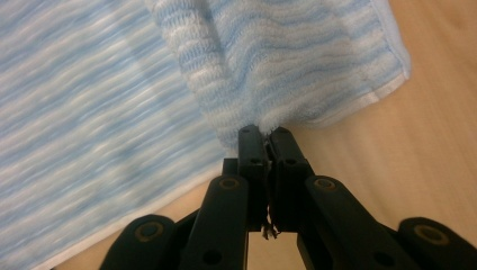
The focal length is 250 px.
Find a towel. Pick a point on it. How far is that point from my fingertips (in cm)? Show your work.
Where the fingertips would meet: pixel (257, 149), depth ≈ 11.2 cm
Towel: pixel (287, 61), depth ≈ 16.1 cm
Forward = object depth - fingertip depth = 16.1 - 11.2 = 4.9 cm
Right of the fingertips ≈ 2.4 cm
Down from the fingertips ≈ -5.5 cm
Straight-line distance = √(forward² + right² + down²) = √(4.9² + 2.4² + (-5.5)²) = 7.7 cm
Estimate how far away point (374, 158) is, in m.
0.187
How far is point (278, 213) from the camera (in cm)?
8.5
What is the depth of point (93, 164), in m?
0.179
